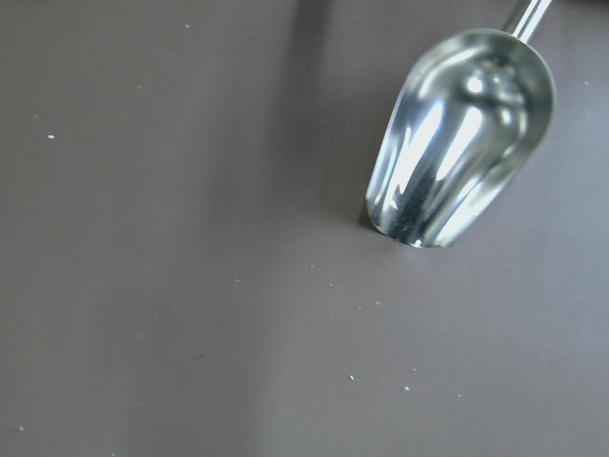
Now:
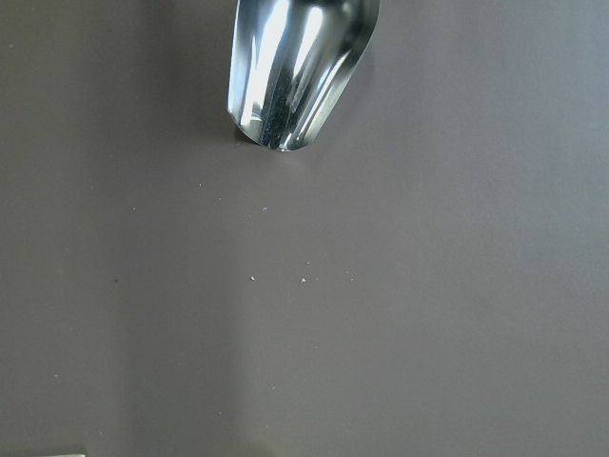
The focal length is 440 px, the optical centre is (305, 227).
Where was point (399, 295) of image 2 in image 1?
[505, 423]
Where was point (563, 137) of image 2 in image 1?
out of view
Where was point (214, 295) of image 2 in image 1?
[307, 390]
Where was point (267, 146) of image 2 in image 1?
[395, 239]
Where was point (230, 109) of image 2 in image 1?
[368, 197]
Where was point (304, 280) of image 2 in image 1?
[407, 388]
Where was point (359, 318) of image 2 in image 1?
[459, 441]
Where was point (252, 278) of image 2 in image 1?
[351, 377]
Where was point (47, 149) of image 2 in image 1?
[156, 198]
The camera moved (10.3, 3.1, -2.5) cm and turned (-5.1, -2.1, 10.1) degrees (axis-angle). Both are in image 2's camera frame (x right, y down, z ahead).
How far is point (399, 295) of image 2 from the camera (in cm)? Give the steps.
Same point in image 1: (505, 423)
Lens distortion: small
With the camera's turn undone = (505, 423) rotated by (5.1, 2.1, -10.1) degrees = (546, 343)
Disparity in x = 546 - 399 = 147 px
Pixels from centre = 546 - 305 = 241 px
Depth = (focal length * move right - pixels from centre * move ahead) / disparity = (440 * 10.3 - 241 * (-2.5)) / 147 = (4532 - (-602.5)) / 147 = 5134.5 / 147 = 34.9 cm
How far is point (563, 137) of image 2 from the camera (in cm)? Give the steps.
Same point in image 1: out of view, so can't triangulate
Depth by eye ≈ 34.5 cm
